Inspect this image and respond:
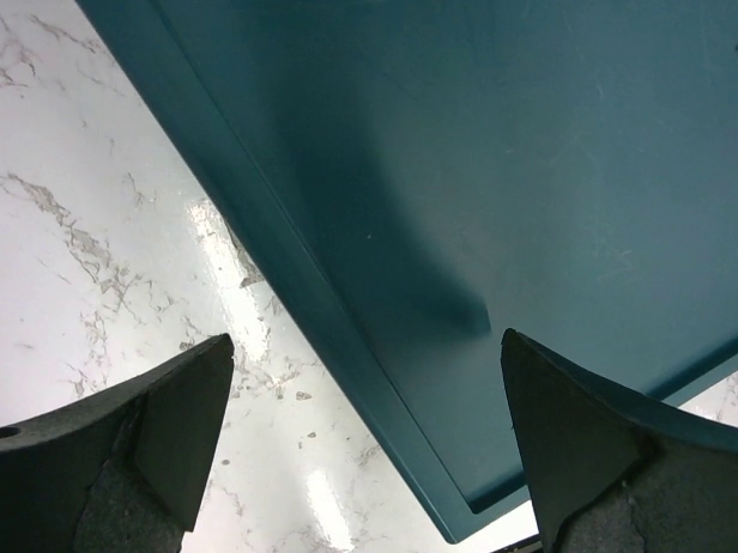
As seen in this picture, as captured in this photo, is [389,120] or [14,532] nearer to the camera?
[14,532]

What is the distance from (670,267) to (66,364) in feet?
1.075

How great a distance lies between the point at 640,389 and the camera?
0.180 metres

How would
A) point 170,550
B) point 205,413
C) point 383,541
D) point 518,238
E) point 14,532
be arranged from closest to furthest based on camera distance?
point 14,532, point 170,550, point 205,413, point 518,238, point 383,541

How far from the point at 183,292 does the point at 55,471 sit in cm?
23.8

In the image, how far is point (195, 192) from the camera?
0.909 feet

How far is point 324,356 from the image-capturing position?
0.145 m

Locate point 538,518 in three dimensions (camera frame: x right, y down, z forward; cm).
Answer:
(4.3, 6.1, 11.7)

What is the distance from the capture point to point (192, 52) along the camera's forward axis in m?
0.115

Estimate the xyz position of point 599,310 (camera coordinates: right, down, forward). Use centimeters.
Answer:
(8.2, 1.2, 16.5)

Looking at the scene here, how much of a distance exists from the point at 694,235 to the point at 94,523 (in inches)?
7.53

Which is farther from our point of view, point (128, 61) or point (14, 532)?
point (128, 61)

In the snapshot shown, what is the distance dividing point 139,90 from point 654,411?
132 mm

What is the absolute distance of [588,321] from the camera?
0.544 ft

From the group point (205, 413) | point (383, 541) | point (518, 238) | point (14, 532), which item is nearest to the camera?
point (14, 532)

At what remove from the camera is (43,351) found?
0.939ft

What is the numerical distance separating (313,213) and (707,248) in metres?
0.142

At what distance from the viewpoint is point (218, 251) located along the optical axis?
0.290 metres

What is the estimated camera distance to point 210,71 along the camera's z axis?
117 mm

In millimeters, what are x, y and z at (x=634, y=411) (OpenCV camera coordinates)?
(48, 24, 84)

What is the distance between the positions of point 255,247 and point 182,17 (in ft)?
0.192

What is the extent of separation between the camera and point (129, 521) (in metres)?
0.086

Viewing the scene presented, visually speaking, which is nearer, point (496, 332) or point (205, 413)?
point (205, 413)
